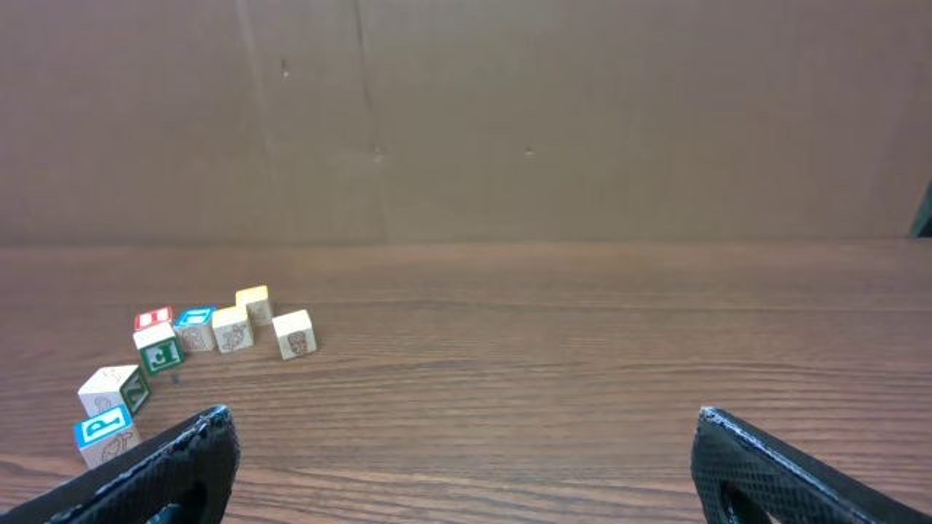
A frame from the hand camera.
Which side would I find the blue-and-white block at (x=107, y=431) on relative to my fingers, left or right? Reply in plain English.
Answer:
With respect to the fingers, the blue-and-white block at (x=107, y=431) is located on the left.
With 10 cm more along my pointing direction, would I still be short of the blue-and-white block at (x=107, y=431)?
Answer:
Yes.
